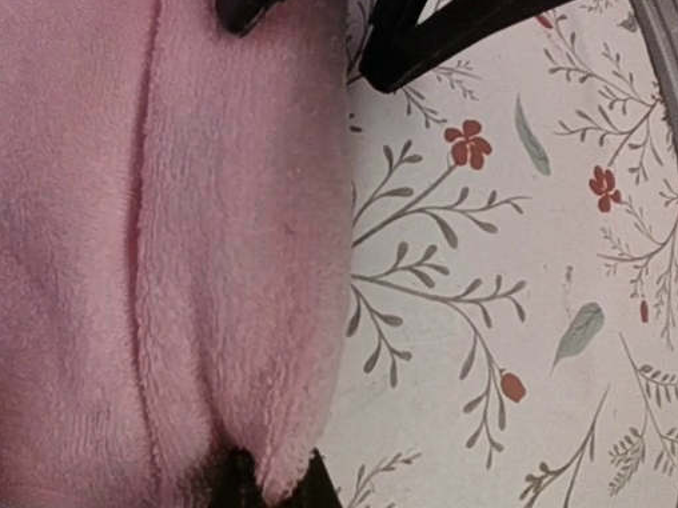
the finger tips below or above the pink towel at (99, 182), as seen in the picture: Below.
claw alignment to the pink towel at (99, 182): 4.5 cm left; 5.2 cm up.
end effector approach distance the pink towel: 4.2 cm.
